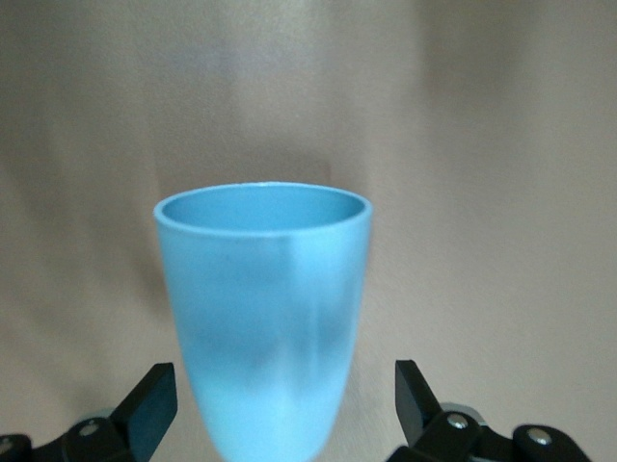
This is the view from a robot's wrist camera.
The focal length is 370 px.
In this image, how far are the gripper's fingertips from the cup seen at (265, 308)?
Right now, the cup seen at (265, 308) is 6 centimeters from the gripper tips.
